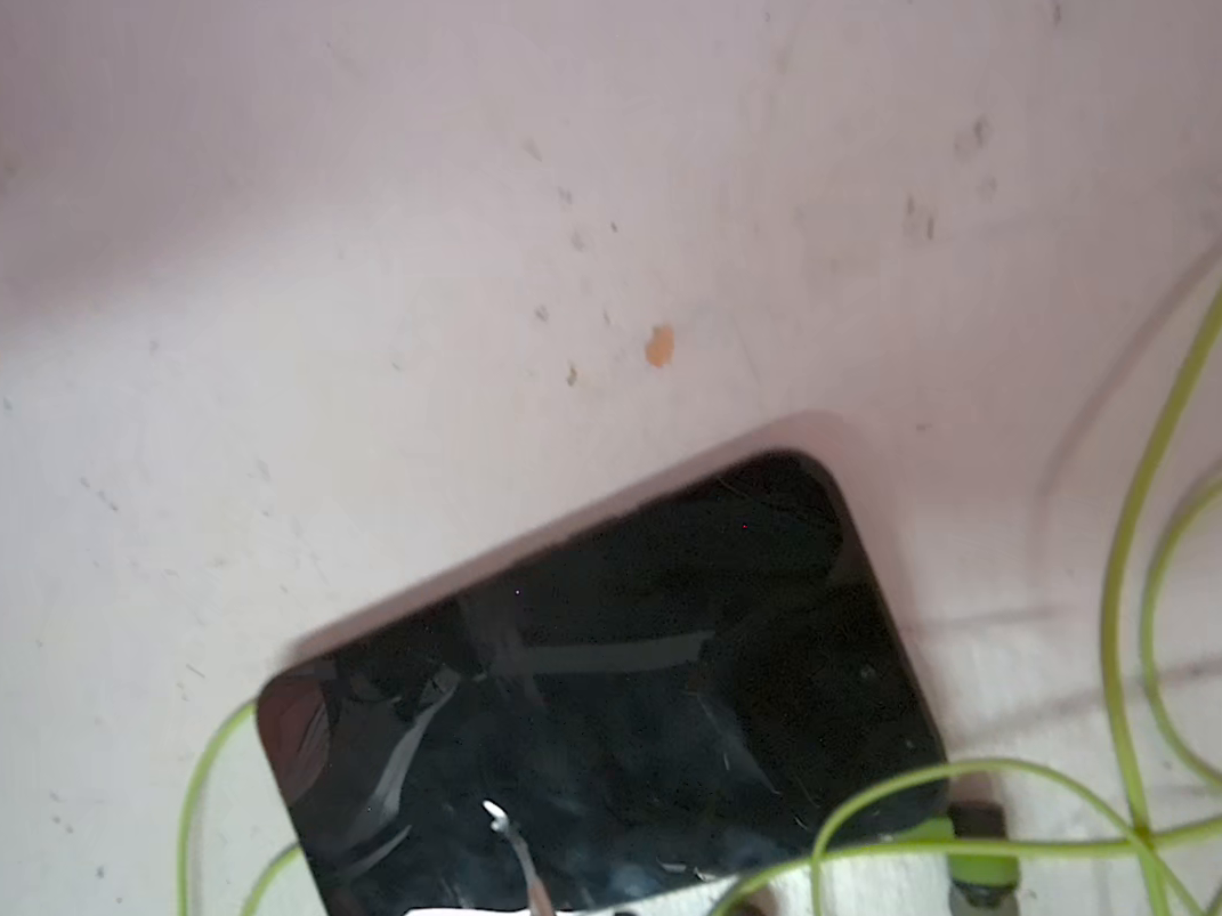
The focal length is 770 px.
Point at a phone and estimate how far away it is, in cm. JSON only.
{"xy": [665, 691], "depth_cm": 16.2}
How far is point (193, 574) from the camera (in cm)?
20.5
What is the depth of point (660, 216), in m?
0.155
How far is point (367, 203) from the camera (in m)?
0.175
